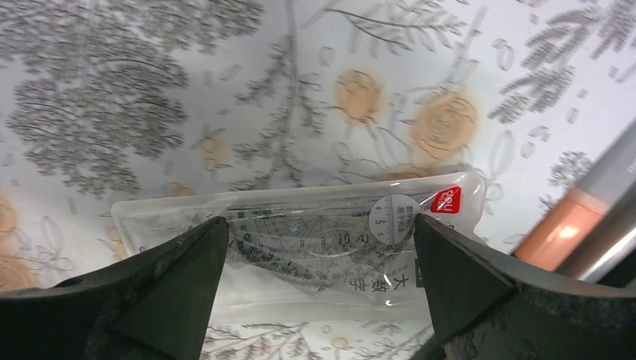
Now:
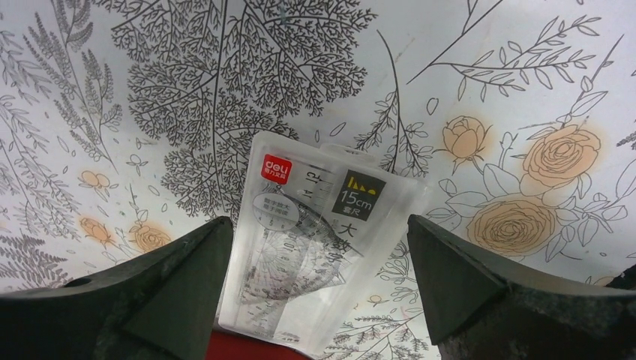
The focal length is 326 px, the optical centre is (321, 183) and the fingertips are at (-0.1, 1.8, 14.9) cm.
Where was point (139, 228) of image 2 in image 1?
out of view
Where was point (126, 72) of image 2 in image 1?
out of view
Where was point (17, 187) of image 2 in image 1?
out of view
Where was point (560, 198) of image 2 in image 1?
[445, 171]
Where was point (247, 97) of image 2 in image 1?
[129, 22]
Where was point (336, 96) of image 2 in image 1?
[231, 33]
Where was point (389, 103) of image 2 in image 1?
[284, 49]
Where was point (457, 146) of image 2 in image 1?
[351, 105]
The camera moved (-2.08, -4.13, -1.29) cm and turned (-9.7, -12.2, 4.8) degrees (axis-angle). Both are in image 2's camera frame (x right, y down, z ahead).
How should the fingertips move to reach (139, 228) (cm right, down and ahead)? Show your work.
Match in image 1: out of view, so can't triangulate
Depth by eye ≈ 19.7 cm
Right of the camera = (x - centre x) · depth / focal length = (139 - 321) · 19.7 / 326 = -11.0 cm
Down from the camera = (y - centre y) · depth / focal length = (228 - 183) · 19.7 / 326 = 2.7 cm
Offset = (right, down, depth) - fingertips = (-11.0, 2.7, 19.7) - (-0.1, 1.8, 14.9) = (-10.9, 0.9, 4.8) cm
Between the fingers? no
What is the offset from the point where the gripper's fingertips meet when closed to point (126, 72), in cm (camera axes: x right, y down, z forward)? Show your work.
Match in image 1: out of view, so can't triangulate
Depth by eye ≈ 13.9 cm
Right of the camera = (x - centre x) · depth / focal length = (126 - 321) · 13.9 / 326 = -8.3 cm
Down from the camera = (y - centre y) · depth / focal length = (72 - 183) · 13.9 / 326 = -4.7 cm
Offset = (right, down, depth) - fingertips = (-8.3, -4.7, 13.9) - (-0.1, 1.8, 14.9) = (-8.2, -6.5, -1.0) cm
Between the fingers? no
